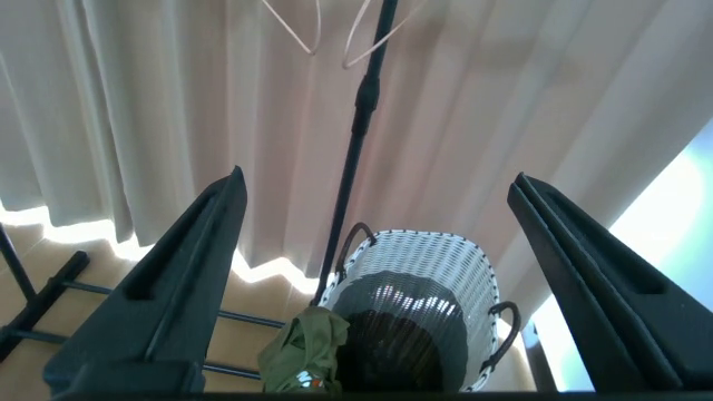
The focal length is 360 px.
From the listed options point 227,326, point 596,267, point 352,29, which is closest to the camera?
point 596,267

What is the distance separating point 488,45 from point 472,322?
592mm

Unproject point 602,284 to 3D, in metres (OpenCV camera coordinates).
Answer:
(0.087, 0.029, 0.127)

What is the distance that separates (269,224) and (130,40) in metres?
0.603

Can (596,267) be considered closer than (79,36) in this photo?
Yes

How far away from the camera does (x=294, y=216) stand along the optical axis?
1.122 metres

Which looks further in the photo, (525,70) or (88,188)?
(88,188)

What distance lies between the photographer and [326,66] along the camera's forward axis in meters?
0.823

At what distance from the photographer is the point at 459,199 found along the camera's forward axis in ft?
3.456

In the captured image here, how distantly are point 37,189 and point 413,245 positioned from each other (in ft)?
3.741

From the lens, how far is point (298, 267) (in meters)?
1.244

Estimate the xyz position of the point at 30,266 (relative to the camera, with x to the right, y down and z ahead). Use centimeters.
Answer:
(-98.1, 19.0, 107.0)

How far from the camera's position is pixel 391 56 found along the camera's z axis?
2.628ft

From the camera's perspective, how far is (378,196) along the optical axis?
1056mm

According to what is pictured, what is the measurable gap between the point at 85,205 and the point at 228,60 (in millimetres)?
717

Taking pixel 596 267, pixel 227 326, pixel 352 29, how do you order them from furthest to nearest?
pixel 227 326, pixel 352 29, pixel 596 267

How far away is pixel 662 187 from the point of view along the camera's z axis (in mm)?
841

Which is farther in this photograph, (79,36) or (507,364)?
(507,364)

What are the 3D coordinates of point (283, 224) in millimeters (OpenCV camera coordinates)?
(-232, 68, 1149)

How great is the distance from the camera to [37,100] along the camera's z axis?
0.903 m

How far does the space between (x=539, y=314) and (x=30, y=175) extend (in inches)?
62.93

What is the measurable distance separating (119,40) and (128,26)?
0.047m

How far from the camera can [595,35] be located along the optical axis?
2.479ft
